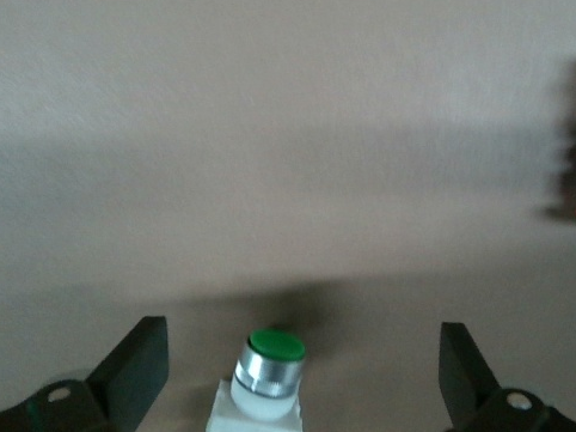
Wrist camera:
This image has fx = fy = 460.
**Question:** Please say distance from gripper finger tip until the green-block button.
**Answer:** 3.0 centimeters

